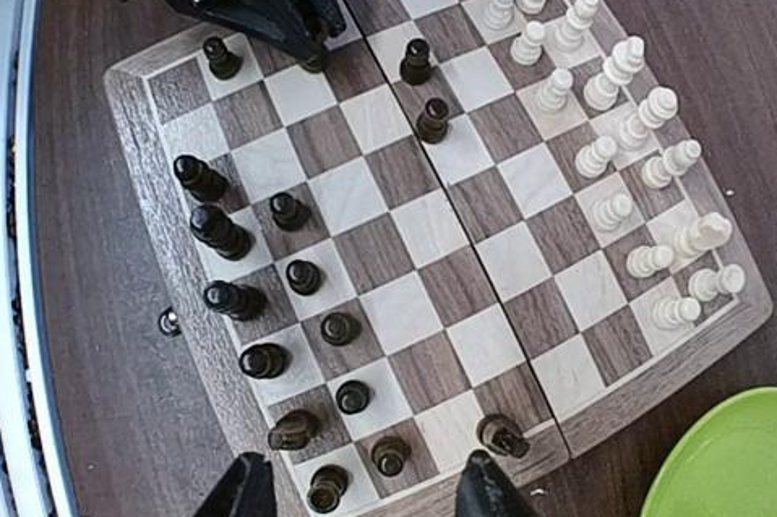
**For the fingers to point straight at the green plate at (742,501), how much horizontal and vertical travel is needed in centimetres? Format: JSON Use signs: + is right and down.**
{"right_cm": 21.9, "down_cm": 17.0}

**Which direction and how far sideways to align the fingertips with the dark pawn at (193,174) in centimetres? Format: JSON Count right as positive.**
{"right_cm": -7.3}

**What's the straight-line gap from fingertip to the board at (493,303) in centimetres? Format: JSON**
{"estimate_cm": 16.6}

**How far ahead along the tool axis is the green plate from the TCP in centimetres? Format: JSON**
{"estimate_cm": 7.0}

**Along the tool's pointing axis, how far past the tip is the dark pawn at (193,174) in centimetres? Format: JSON**
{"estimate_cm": 15.2}

